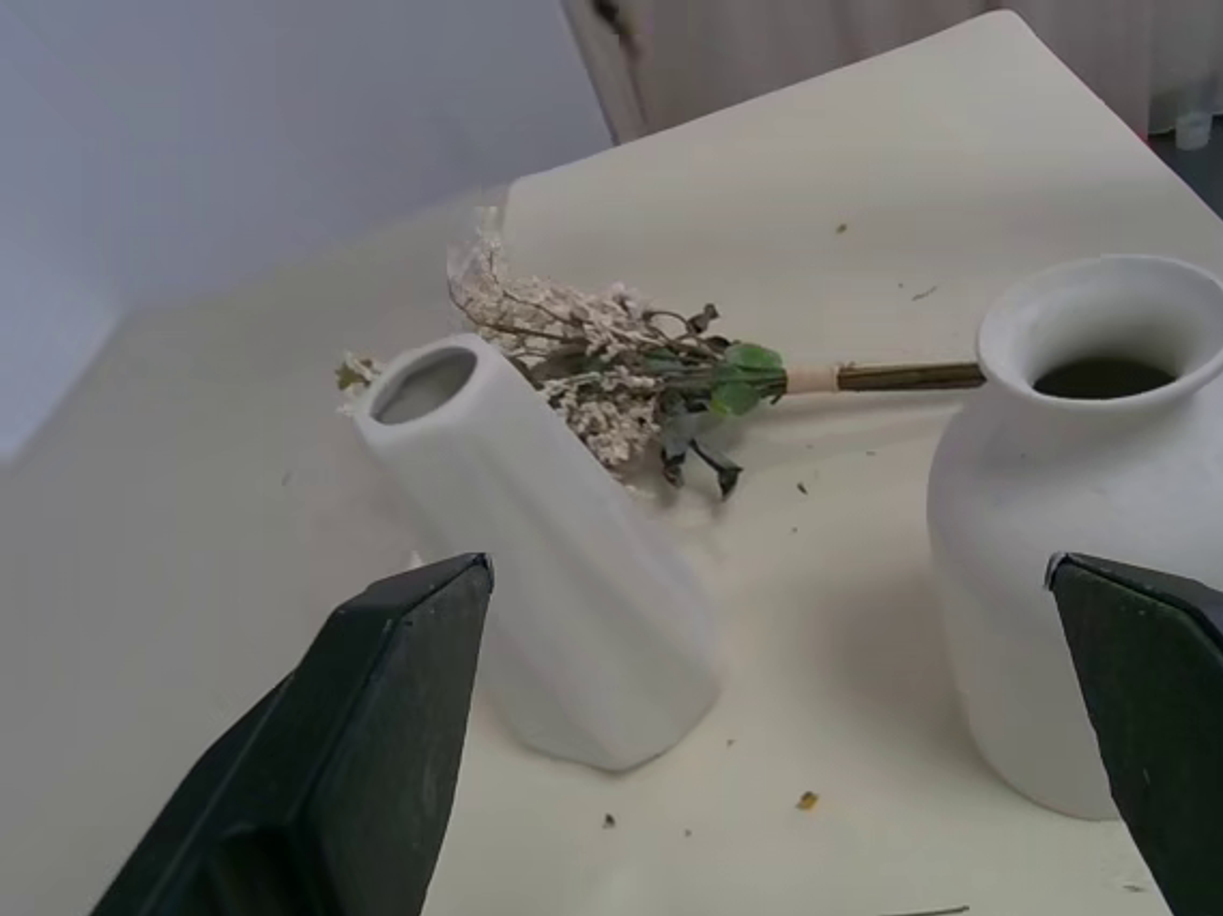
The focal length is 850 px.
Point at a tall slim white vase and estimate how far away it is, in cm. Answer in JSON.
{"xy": [598, 665], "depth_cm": 25.2}
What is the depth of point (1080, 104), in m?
0.459
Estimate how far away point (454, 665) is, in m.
0.091
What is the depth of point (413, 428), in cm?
21.0
